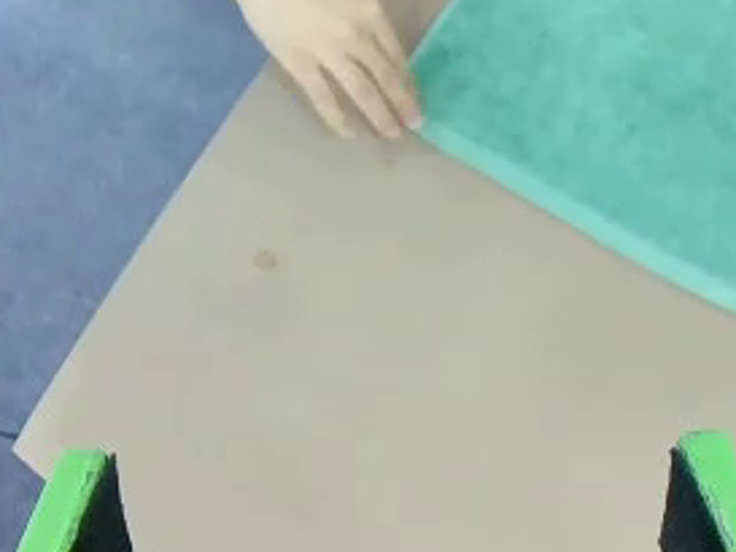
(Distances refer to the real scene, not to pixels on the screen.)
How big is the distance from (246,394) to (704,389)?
352mm

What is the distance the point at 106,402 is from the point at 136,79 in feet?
4.00

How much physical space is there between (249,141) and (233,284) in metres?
0.12

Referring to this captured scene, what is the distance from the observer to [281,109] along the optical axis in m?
0.81

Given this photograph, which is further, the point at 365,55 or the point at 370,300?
the point at 370,300

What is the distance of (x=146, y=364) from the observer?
0.79 meters

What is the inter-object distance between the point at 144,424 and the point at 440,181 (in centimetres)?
30.9

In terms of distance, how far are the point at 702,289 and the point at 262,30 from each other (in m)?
0.38

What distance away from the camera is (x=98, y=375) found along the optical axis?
795 millimetres

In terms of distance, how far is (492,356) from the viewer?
2.402 feet

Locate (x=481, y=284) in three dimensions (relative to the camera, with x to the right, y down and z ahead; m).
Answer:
(0.086, 0.007, 0.745)

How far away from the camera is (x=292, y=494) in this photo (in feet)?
2.44

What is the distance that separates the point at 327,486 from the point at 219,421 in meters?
0.10

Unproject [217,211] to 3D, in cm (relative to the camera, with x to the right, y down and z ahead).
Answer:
(-12.5, -5.3, 80.2)

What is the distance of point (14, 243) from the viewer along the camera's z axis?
1865 mm

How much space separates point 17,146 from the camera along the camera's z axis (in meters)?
1.91

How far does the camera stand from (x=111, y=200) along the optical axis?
1.83 meters

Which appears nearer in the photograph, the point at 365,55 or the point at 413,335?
the point at 365,55

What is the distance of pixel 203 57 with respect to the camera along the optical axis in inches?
73.01

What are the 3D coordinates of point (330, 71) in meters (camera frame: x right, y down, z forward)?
(-0.028, -0.150, 0.706)
